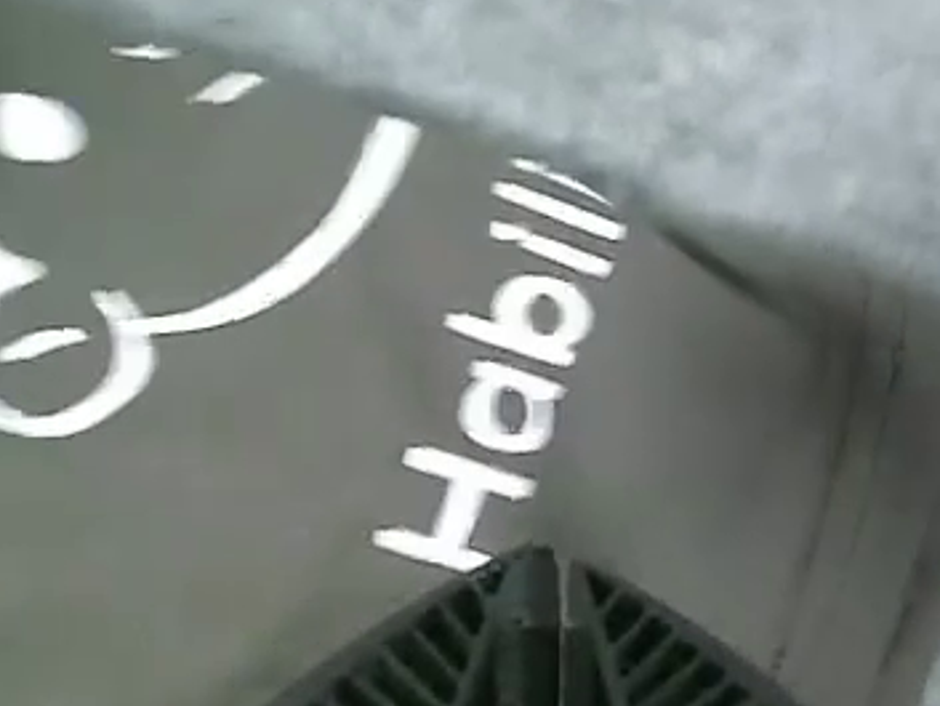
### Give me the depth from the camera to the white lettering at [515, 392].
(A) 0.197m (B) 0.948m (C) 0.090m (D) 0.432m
(A) 0.197m

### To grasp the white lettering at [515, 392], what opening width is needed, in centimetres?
1.6cm

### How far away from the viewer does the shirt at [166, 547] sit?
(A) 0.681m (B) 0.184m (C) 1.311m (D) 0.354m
(B) 0.184m

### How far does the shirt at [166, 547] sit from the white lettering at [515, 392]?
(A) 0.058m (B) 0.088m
(A) 0.058m

